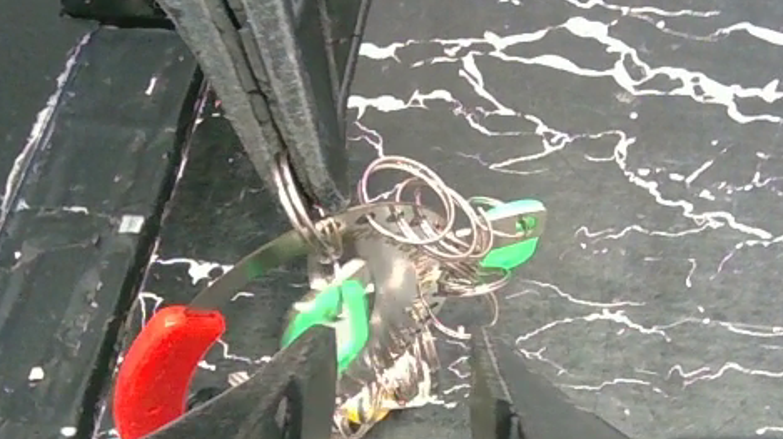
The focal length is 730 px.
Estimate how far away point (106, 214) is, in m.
0.326
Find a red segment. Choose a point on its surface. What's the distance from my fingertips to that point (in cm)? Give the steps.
Where the fingertips would meet: at (398, 340), depth ~ 14.9 cm
Red segment: at (177, 338), depth ~ 15.5 cm
Ahead = object depth - fingertip depth = 15.5 - 14.9 = 0.6 cm
Right of the fingertips ~ -4.8 cm
Down from the fingertips ~ 0.0 cm
Straight-line distance = sqrt(ahead**2 + right**2 + down**2) = sqrt(0.6**2 + (-4.8)**2 + 0.0**2) = 4.8 cm
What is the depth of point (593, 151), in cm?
33.6
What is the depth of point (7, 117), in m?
0.348
